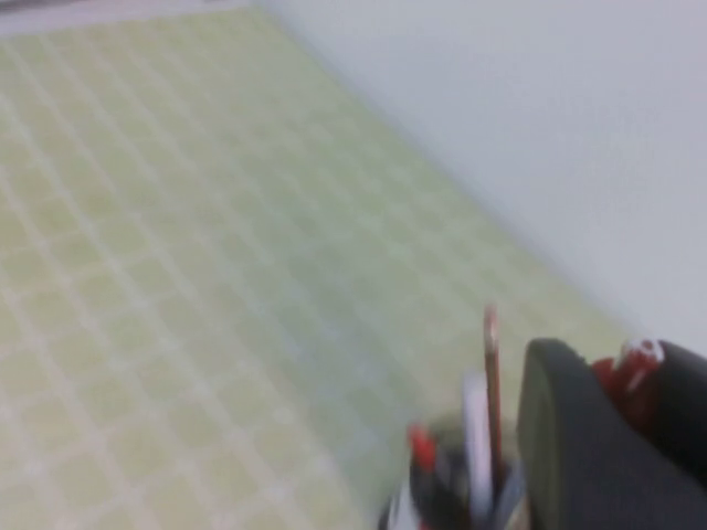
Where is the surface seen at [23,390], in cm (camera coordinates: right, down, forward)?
(-21.8, 8.0, 45.8)

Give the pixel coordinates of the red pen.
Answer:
(630, 362)

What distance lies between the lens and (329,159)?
0.696 metres

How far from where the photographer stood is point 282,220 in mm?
619

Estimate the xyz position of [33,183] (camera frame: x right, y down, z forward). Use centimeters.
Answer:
(-27.3, -7.8, 59.0)

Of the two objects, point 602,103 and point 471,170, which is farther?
point 471,170

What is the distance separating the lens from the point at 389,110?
0.774 meters

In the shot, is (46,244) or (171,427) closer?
(171,427)

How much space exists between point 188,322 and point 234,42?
1.428 ft

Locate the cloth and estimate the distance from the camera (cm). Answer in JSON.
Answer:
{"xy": [167, 277], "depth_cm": 54.7}

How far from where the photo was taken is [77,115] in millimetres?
666

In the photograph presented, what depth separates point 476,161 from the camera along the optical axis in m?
0.694

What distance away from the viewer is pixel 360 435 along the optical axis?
48.3 centimetres

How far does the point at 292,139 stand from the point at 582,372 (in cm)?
63.2

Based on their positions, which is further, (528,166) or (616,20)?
(528,166)

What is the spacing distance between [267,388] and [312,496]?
0.287ft

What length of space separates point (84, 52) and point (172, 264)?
329 millimetres

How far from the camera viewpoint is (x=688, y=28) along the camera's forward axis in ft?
1.599

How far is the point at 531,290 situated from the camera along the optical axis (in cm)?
62.1
